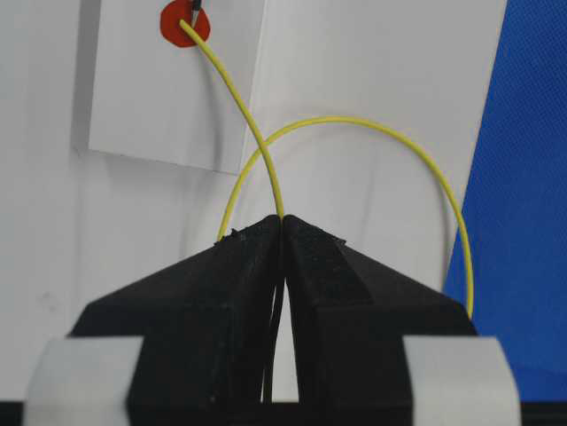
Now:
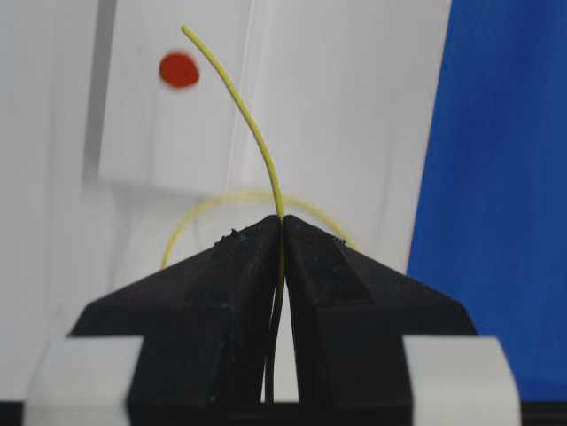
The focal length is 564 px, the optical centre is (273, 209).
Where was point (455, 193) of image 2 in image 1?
[510, 172]
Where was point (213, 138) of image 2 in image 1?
[226, 103]
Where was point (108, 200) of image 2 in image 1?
[101, 174]
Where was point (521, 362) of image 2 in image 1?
out of view
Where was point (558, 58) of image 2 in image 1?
out of view
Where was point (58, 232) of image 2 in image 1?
[44, 212]
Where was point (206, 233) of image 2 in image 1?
[217, 215]
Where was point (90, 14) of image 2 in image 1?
out of view
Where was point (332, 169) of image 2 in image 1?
[367, 142]
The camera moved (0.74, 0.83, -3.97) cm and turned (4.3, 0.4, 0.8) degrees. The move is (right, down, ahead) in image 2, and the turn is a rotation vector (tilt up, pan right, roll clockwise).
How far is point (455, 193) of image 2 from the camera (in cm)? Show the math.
In image 1: (510, 172)
Lens distortion: small
With the camera's turn undone = (510, 172) rotated by (-4.3, -0.4, -0.8) degrees = (505, 211)
Parallax in x = 505 - 455 = 50 px
Pixels from centre = 505 - 273 = 232 px
Depth = (focal length · move right - pixels from centre · move ahead) / parallax = (564 · 0.74 - 232 · (-3.97)) / 50 = (417.36 - (-921.04)) / 50 = 1338.4 / 50 = 26.8 cm
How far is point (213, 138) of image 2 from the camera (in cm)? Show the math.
In image 1: (226, 103)
Lens distortion: small
With the camera's turn undone = (226, 103) rotated by (-4.3, -0.4, -0.8) degrees = (221, 147)
Parallax in y = 147 - 138 = 9 px, too small to triangulate
Estimated depth ≈ 23.9 cm
